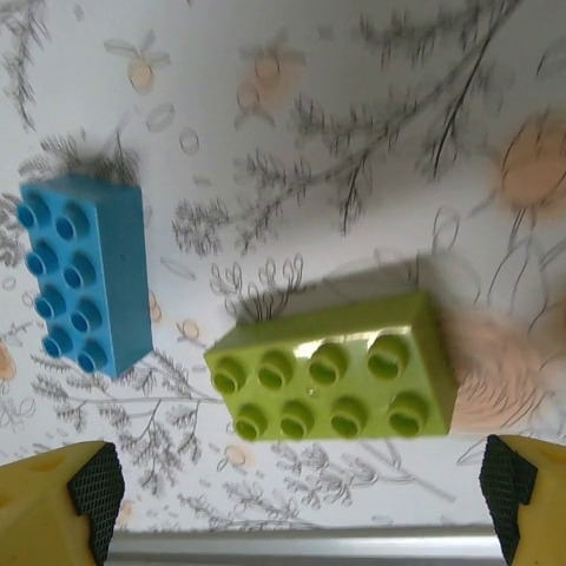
1. If the aim is to nudge the lime green brick near (359,370) so it ends up nearer the blue lego near (81,221), should the gripper contact the lime green brick near (359,370) on its right or left side from the camera's perspective?
Right.
2. If you cut out the blue lego near (81,221) and the lime green brick near (359,370) and pasted them in a row keeping their left-to-right order, which would be leftmost, the lime green brick near (359,370) or the blue lego near (81,221)?
The blue lego.
